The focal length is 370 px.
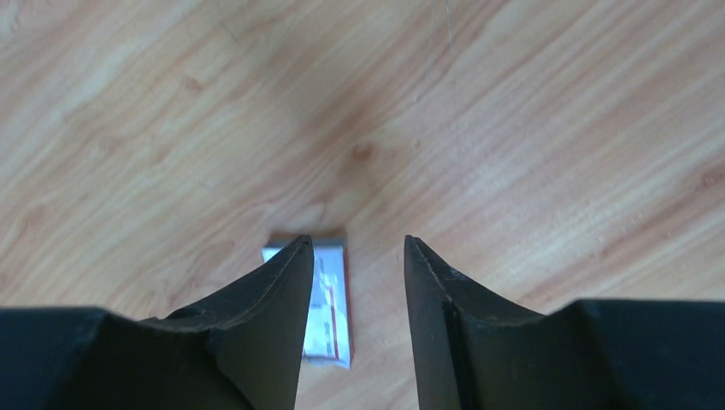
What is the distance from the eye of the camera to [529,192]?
0.569 feet

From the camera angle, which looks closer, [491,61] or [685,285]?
[491,61]

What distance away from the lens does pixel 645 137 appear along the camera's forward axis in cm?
16.5

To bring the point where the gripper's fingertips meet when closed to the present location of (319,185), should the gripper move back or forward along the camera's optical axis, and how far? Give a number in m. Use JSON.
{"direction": "forward", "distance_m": 0.028}

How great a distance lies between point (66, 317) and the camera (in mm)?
34

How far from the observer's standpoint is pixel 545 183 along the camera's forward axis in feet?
0.564

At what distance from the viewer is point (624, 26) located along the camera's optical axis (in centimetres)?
15.4

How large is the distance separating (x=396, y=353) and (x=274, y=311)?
133 mm

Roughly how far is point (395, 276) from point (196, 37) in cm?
14.6

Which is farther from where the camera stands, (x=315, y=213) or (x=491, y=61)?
(x=315, y=213)

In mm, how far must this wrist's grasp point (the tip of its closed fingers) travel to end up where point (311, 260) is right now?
14

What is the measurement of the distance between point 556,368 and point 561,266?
16.3 centimetres

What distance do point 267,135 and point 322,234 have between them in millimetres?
55

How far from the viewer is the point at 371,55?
0.161 meters

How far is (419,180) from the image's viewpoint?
0.174 m

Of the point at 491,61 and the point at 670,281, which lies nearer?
the point at 491,61

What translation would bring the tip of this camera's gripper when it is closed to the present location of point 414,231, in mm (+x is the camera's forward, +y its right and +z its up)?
(31, 33, 4)

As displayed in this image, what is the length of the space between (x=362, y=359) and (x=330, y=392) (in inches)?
1.14

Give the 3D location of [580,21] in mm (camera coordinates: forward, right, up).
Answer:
(154, 94, 77)

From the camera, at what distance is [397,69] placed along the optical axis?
0.532 ft

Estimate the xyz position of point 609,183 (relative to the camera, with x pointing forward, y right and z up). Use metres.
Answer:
(0.171, 0.117, 0.009)

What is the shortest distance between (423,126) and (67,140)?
0.564ft

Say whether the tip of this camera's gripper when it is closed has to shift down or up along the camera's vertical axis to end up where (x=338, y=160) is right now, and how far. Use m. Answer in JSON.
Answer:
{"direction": "up", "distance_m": 0.038}

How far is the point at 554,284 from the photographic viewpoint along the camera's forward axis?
0.185 m

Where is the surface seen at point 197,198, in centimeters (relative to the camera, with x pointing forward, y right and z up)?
(18.1, -8.0, 0.2)
